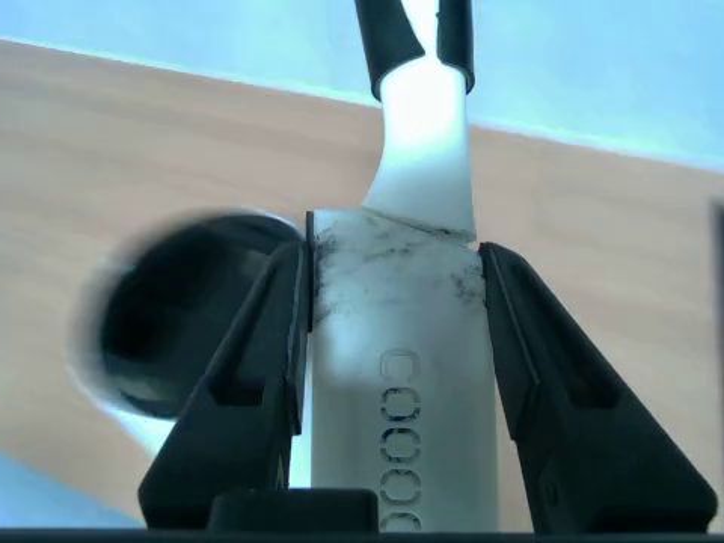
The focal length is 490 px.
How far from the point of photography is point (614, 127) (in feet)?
1.980

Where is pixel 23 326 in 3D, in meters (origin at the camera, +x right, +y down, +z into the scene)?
(-0.387, 0.063, 0.547)

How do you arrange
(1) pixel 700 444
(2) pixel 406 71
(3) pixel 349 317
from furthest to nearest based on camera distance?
(1) pixel 700 444 > (2) pixel 406 71 > (3) pixel 349 317

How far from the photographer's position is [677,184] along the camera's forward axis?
2.002ft

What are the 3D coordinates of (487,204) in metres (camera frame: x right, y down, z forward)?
(0.159, -0.086, 0.619)

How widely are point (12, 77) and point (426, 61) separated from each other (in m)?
1.076

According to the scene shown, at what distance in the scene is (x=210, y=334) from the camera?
30.2 cm

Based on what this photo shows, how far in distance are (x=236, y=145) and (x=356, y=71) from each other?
0.214 m

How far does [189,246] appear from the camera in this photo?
32.7 cm

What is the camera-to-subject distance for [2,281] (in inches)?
23.47

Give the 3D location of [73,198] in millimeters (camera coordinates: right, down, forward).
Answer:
(-416, -105, 691)

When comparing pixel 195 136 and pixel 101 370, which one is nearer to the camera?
pixel 101 370

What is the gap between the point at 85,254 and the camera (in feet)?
2.019

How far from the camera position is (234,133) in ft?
2.501

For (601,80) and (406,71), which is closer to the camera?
(406,71)

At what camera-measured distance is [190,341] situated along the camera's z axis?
30.2cm

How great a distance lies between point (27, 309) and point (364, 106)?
1.722 feet

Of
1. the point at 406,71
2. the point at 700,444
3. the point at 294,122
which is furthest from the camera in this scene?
the point at 294,122

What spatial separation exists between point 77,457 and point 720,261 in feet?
2.270

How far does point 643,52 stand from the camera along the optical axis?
52.5 cm

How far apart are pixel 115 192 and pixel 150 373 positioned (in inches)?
19.40

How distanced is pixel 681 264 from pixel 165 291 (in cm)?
53.3

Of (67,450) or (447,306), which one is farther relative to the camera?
(67,450)
